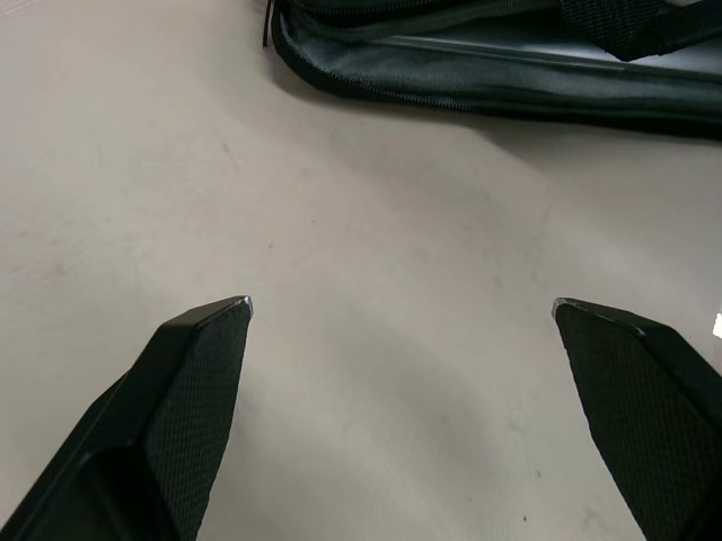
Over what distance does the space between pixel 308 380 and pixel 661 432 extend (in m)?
0.10

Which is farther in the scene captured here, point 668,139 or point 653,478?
point 668,139

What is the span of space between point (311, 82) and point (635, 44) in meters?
0.13

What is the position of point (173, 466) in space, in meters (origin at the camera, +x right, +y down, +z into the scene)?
(-0.027, 0.028, 0.062)

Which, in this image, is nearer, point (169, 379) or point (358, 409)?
point (169, 379)

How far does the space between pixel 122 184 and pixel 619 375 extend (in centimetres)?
17.7

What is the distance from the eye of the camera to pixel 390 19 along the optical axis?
18.9cm

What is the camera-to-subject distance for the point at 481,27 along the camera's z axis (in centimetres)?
19.7

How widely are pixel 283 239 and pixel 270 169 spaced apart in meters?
0.04

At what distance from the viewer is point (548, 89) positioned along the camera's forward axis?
0.665 feet

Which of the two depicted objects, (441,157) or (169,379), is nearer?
(169,379)

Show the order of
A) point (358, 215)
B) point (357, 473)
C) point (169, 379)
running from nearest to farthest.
point (169, 379), point (357, 473), point (358, 215)

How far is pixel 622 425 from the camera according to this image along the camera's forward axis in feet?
0.25

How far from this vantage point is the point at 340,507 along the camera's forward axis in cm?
12.3

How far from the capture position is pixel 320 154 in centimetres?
19.4

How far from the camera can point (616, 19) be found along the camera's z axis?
0.494 ft

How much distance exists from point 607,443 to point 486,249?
0.328 ft

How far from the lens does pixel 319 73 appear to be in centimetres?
19.7

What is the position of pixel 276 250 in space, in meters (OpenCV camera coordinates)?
(-0.032, -0.007, 0.167)

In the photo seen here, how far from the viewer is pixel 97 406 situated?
0.207ft

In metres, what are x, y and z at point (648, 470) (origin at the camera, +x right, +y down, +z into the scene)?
(0.045, 0.032, 0.069)

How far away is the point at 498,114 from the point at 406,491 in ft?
0.55

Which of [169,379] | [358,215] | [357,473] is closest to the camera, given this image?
[169,379]
